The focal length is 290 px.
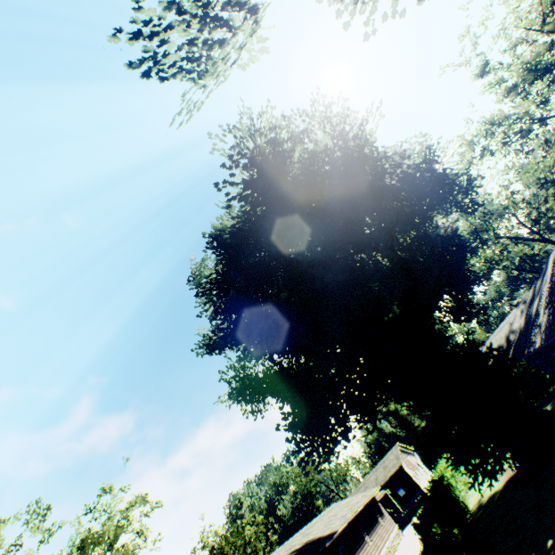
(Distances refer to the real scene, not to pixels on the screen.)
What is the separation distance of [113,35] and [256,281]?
14283mm

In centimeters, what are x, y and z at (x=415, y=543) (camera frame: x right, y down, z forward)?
(1171, 2259, 2435)

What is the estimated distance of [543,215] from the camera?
35.6 m

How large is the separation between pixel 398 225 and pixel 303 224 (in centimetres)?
704

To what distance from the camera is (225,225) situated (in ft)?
71.2

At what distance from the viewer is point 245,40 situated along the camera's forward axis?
7803 millimetres

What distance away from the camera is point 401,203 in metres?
19.3

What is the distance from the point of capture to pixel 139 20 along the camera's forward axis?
7.90 metres

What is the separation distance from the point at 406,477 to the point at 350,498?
10.6 m

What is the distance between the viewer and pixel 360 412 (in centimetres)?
2463

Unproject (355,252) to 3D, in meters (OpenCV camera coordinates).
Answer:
(5.23, -1.70, 19.23)

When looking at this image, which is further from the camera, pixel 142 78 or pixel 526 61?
pixel 526 61

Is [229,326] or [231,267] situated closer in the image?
[231,267]

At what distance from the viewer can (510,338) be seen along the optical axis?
32855 millimetres

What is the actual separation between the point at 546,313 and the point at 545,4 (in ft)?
96.3

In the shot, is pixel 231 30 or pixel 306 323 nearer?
pixel 231 30

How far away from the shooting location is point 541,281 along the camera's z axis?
58.2ft

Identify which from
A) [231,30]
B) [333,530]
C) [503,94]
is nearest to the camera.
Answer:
[231,30]

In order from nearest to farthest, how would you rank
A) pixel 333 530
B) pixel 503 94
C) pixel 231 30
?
pixel 231 30, pixel 333 530, pixel 503 94

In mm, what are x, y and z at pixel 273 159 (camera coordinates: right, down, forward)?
(-194, -6230, 14909)

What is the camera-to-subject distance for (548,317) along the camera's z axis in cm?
1159

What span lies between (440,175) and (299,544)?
31483 millimetres

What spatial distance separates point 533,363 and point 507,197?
30.4 metres
